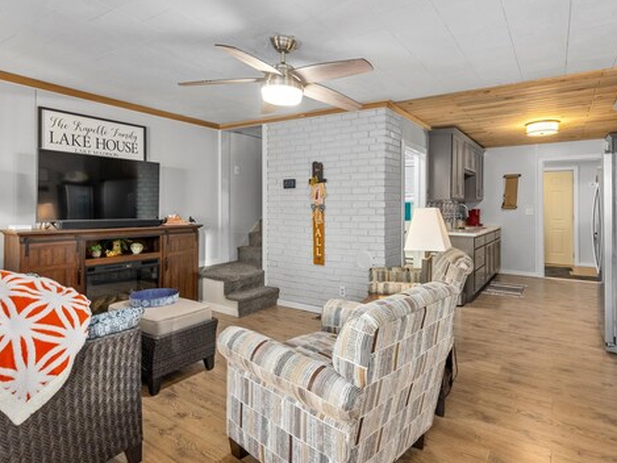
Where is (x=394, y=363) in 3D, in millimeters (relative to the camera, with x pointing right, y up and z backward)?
(335, -514, -1458)

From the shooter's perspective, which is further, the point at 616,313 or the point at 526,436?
the point at 616,313

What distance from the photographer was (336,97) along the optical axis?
310 cm

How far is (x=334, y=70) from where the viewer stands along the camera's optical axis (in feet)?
7.86

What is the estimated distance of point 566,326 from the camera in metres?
3.81

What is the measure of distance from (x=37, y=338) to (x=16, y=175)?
117 inches

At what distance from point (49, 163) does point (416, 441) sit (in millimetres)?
3918

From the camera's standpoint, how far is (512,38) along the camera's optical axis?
2.56 m

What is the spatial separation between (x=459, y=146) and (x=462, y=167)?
12.9 inches

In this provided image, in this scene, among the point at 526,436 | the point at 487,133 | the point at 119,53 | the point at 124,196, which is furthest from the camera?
the point at 487,133

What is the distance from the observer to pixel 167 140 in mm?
4918

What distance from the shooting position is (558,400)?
2379 mm

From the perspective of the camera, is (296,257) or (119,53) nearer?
(119,53)

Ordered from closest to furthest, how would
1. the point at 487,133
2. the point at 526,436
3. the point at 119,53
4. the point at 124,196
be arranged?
the point at 526,436 → the point at 119,53 → the point at 124,196 → the point at 487,133

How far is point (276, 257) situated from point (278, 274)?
0.73 ft

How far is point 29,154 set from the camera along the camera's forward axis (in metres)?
3.77

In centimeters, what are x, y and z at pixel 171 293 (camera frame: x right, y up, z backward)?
(-106, -49, -303)

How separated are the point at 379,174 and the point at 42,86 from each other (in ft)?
11.2

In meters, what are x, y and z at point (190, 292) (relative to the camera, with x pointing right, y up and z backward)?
(-1.44, -0.75, -4.74)

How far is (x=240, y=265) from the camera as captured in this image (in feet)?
17.9

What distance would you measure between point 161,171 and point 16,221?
1590 millimetres

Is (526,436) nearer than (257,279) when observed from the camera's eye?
Yes

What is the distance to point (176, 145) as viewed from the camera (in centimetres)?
504
